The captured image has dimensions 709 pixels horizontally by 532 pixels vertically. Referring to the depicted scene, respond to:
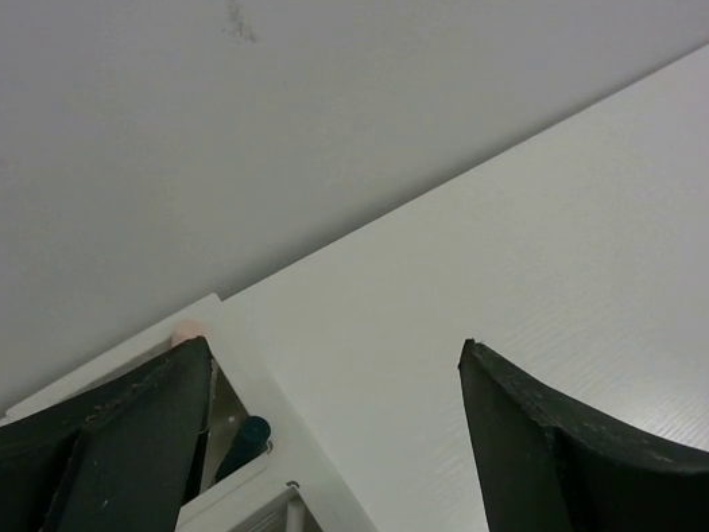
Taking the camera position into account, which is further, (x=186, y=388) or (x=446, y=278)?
(x=446, y=278)

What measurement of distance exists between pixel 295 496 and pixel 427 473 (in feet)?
0.46

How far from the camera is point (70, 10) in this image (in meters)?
0.23

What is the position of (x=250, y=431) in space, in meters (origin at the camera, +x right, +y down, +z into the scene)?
(-0.043, 0.069, 0.217)

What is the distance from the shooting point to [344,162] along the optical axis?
0.39 meters

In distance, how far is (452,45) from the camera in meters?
0.37

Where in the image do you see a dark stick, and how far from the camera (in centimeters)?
[247, 442], 21.5 centimeters

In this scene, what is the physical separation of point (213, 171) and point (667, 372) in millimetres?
335

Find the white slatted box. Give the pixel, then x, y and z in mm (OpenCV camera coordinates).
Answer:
(275,422), at (-34, 68, 226)

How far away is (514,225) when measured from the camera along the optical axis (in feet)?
1.43

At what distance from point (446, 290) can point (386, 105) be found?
0.14 meters

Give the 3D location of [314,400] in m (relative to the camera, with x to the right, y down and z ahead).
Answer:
(-0.027, 0.093, 0.363)

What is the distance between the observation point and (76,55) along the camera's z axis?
24.3 cm

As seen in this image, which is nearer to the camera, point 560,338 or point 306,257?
point 560,338

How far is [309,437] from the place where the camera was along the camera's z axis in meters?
0.22

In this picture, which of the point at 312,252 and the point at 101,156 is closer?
the point at 101,156

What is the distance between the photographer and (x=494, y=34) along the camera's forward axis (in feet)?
1.25

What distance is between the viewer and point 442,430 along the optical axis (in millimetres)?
347

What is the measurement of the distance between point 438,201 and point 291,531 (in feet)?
1.00
